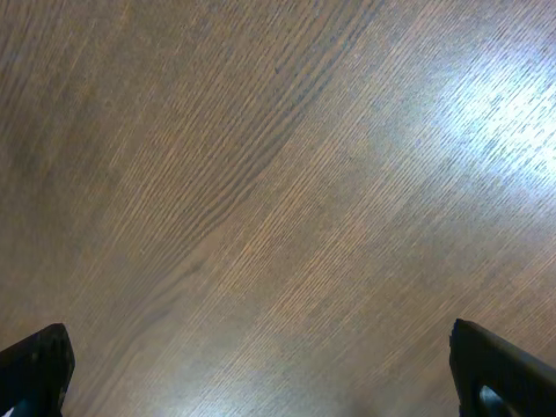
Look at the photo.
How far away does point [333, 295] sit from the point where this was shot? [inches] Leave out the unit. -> 12.2
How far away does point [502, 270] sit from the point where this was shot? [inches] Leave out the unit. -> 12.3
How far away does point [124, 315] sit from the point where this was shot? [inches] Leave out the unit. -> 12.1
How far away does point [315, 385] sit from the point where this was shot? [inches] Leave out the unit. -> 13.4
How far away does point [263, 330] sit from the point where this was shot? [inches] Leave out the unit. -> 12.5
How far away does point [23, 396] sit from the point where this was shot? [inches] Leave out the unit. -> 2.9
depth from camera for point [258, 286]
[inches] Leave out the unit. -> 12.0
